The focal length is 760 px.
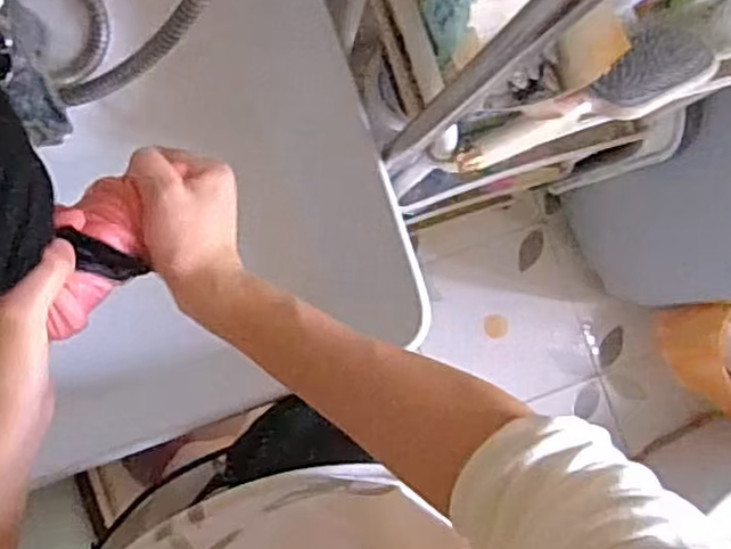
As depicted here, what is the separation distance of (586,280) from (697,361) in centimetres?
24.0

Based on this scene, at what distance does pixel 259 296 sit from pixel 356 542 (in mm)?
134

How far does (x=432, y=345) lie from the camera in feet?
3.944

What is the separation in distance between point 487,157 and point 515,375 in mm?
754

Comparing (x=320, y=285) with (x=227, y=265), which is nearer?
(x=227, y=265)

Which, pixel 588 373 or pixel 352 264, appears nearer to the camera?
pixel 352 264

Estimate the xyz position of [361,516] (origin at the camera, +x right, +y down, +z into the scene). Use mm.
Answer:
(-2, 129, 404)

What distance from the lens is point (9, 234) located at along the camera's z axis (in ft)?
1.071

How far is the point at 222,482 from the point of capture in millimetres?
532

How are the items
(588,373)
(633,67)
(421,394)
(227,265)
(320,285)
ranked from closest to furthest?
1. (421,394)
2. (227,265)
3. (633,67)
4. (320,285)
5. (588,373)

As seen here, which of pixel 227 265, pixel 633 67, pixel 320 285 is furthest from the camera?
pixel 320 285

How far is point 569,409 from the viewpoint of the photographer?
4.046 ft

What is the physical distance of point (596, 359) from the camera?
1.262m

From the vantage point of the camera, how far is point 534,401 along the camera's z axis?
1.235 m

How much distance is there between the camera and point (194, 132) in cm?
63.0

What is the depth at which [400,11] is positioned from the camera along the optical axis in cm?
53.6

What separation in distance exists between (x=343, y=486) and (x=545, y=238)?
0.897 meters

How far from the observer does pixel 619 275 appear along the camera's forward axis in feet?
3.870

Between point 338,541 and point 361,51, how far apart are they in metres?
0.496

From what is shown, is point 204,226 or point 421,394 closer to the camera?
point 421,394

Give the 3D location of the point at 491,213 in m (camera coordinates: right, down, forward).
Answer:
(0.199, -0.096, 1.227)

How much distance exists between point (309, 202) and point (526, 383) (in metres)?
0.734

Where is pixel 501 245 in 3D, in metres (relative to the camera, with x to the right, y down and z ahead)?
(0.219, -0.046, 1.243)
